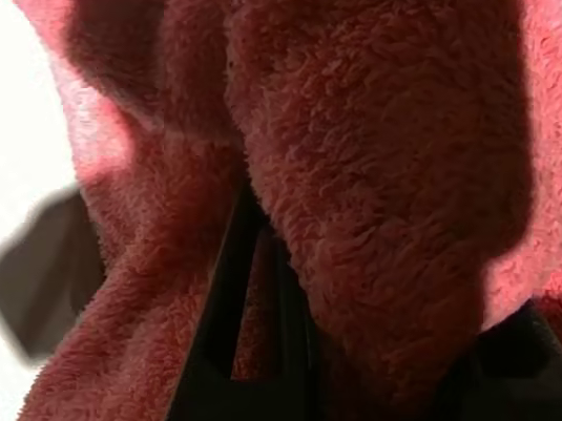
<question>what is distance of point (520, 391) to the camera
(in centimetres) Format: JSON</question>
<answer>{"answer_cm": 7.8}</answer>
<question>Is the distance from the camera to point (534, 357) smaller than the distance from the camera to point (202, 190)? Format: JSON</question>
<answer>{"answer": true}</answer>
<question>Point (211, 168) — depth (centimetres)? Format: JSON</question>
<answer>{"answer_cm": 11.7}</answer>
<question>Is point (35, 207) less than 10 cm away from where the picture was taken? Format: JSON</question>
<answer>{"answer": false}</answer>
<question>Estimate the distance between the camera and point (460, 385). (in centimetres) Format: JSON</question>
<answer>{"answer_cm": 8.0}</answer>
<question>Depth of point (29, 341) from the viewer (centimetres)? Format: JSON</question>
<answer>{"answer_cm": 19.4}</answer>
<question>I'm wondering how far point (202, 190) is from point (29, 341). (in centimetres) Format: JSON</question>
<answer>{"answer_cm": 10.5}</answer>
